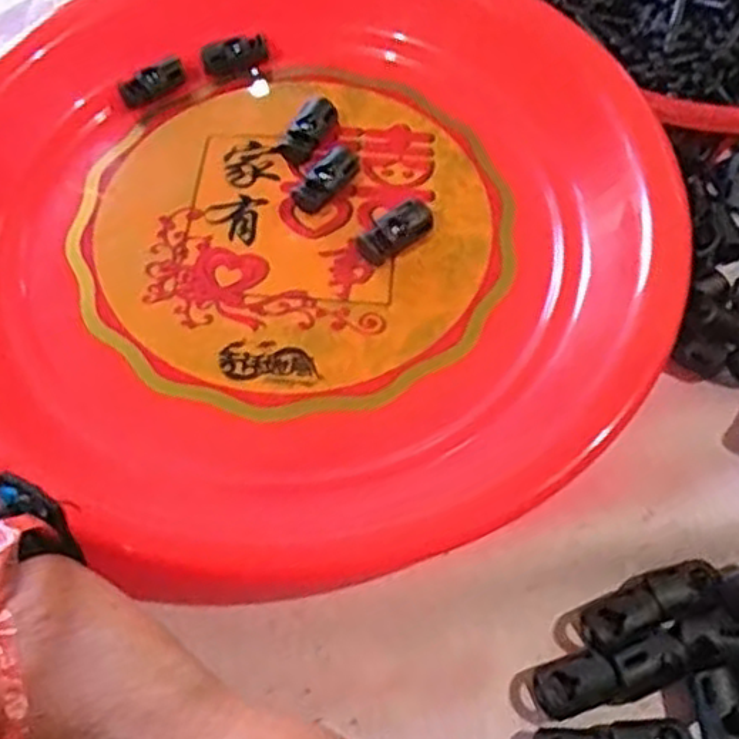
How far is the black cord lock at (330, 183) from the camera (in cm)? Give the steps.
Endpoints: (296, 208), (355, 152)
True size ≈ 3.0 cm
Apparent size = √((355 − 296)² + (208 − 152)²) = 81 px
Focal length ≈ 890 px
Distance from the camera = focal length × true size / apparent size = 890 × 3.0 / 81 = 33.0 cm
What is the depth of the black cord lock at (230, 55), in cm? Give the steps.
Endpoints: (202, 65), (269, 49)
True size ≈ 2.8 cm
Apparent size = √((269 − 202)² + (65 − 49)²) = 69 px
Distance from the camera = focal length × true size / apparent size = 890 × 2.8 / 69 = 36.1 cm
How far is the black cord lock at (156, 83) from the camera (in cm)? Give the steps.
Endpoints: (121, 99), (184, 66)
True size ≈ 2.9 cm
Apparent size = √((184 − 121)² + (99 − 66)²) = 71 px
Distance from the camera = focal length × true size / apparent size = 890 × 2.9 / 71 = 36.4 cm
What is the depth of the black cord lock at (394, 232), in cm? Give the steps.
Endpoints: (359, 256), (430, 207)
True size ≈ 3.0 cm
Apparent size = √((430 − 359)² + (256 − 207)²) = 86 px
Distance from the camera = focal length × true size / apparent size = 890 × 3.0 / 86 = 31.0 cm
